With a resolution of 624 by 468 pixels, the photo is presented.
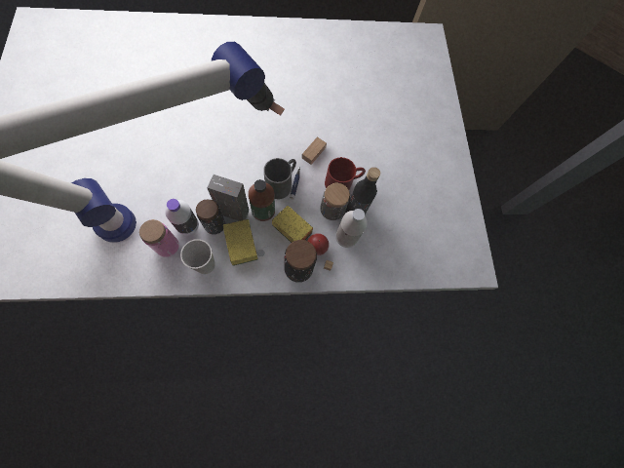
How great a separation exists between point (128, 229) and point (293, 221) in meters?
0.447

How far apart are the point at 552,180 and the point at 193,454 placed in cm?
210.6

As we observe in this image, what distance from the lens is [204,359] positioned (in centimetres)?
174.0

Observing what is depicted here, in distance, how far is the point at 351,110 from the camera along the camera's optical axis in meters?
1.192

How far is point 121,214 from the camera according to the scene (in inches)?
38.18

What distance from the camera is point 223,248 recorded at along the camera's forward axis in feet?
3.291

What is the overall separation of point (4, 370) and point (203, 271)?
1458 mm

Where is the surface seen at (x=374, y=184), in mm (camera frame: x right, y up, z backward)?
(156, 122, -890)

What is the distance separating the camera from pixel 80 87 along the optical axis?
1141mm

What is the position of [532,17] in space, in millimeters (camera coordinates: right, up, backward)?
(953, 936, -1547)

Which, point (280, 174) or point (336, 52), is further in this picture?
point (336, 52)

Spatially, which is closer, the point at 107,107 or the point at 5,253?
the point at 107,107

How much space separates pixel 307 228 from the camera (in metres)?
0.998

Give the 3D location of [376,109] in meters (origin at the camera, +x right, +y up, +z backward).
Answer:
(0.217, 0.417, -1.201)

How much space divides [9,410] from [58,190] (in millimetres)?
1493

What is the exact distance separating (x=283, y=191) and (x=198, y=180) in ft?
0.856

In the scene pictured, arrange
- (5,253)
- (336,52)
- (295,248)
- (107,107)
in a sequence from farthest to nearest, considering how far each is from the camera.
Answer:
(336,52) → (5,253) → (295,248) → (107,107)

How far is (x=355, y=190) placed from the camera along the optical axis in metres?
0.936

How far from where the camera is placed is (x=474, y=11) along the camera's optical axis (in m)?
1.510

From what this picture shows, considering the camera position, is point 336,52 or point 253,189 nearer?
point 253,189

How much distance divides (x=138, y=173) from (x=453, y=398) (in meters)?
1.718

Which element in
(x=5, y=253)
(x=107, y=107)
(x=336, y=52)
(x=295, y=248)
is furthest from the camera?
(x=336, y=52)

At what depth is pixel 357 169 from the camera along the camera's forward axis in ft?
3.390
